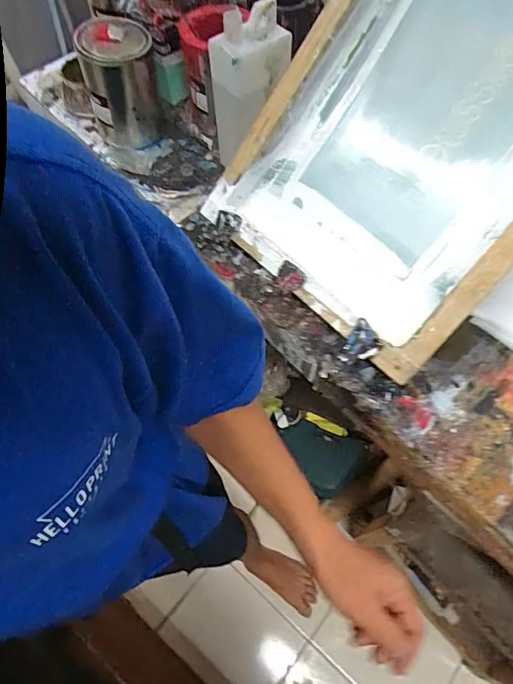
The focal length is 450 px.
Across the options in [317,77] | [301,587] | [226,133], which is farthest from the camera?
[301,587]

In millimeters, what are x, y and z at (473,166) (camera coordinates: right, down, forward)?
(252, -204, 528)

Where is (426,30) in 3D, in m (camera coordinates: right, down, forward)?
(0.203, -0.372, 0.542)

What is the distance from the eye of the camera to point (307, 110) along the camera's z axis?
61.0cm

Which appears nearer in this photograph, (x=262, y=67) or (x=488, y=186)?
(x=488, y=186)

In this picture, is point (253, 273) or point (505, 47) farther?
point (253, 273)

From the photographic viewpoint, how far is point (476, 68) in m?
0.52

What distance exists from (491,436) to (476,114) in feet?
1.20

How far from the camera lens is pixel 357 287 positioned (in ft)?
1.94

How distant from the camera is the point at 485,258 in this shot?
0.47m

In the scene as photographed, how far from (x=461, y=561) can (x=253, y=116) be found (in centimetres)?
77.7

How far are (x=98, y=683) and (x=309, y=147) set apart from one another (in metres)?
0.87

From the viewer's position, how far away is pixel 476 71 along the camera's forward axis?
517mm

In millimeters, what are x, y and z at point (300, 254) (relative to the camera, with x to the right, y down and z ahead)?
(60, -119, 619)

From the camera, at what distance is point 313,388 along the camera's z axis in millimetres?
1263

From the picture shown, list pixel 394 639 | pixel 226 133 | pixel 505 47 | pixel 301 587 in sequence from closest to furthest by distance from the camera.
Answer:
pixel 394 639, pixel 505 47, pixel 226 133, pixel 301 587

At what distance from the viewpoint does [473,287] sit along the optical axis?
0.47 m

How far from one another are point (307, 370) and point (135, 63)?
0.53 metres

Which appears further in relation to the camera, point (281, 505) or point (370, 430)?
point (370, 430)

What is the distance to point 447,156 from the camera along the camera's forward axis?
1.781ft

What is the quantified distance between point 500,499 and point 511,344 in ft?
0.65

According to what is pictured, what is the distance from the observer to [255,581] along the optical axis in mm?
1146

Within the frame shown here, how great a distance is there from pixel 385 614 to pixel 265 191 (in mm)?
523
